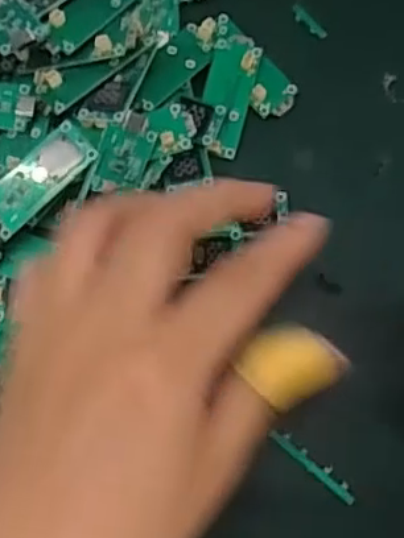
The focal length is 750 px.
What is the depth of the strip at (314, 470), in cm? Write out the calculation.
Opposite edges: (272, 431), (355, 501)
True span ~ 3.9 cm
Span in pixels = sqrt((355 - 272)**2 + (501 - 431)**2) = 109 px
Depth = focal length * true span / span in pixels = 750 * 3.9 / 109 = 26.8 cm
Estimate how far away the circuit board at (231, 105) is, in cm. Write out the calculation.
Opposite edges: (242, 35), (212, 153)
True span ~ 4.9 cm
Span in pixels = sqrt((242 - 212)**2 + (153 - 35)**2) = 122 px
Depth = focal length * true span / span in pixels = 750 * 4.9 / 122 = 30.1 cm
